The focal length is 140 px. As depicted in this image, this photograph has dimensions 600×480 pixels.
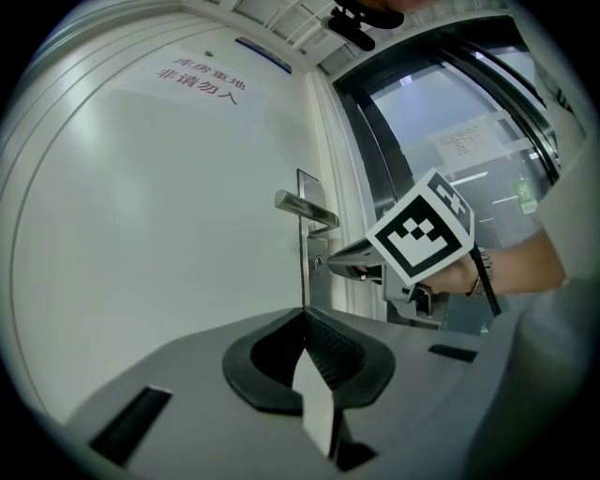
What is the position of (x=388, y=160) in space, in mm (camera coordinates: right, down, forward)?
(445, -396, 592)

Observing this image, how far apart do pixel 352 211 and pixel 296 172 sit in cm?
16.2

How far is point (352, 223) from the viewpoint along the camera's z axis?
1.065 feet

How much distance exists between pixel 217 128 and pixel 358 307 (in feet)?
1.415

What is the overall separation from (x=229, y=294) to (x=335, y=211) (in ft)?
0.861

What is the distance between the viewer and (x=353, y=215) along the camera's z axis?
0.334 m

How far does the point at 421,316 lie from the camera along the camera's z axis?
5.03 inches

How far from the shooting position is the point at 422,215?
83mm

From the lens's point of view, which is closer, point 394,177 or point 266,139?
point 266,139

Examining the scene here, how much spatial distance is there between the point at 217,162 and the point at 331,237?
0.836 feet

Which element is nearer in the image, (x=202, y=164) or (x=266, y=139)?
(x=202, y=164)

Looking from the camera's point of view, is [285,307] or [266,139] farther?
[266,139]

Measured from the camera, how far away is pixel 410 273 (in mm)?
100

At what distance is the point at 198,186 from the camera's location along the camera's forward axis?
0.493ft

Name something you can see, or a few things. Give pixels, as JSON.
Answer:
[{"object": "red sign", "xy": [198, 80]}]

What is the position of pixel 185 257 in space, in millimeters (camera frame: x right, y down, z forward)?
(-126, 20, 129)

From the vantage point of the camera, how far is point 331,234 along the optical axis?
1.014ft

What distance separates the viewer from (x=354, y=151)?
52.1 centimetres
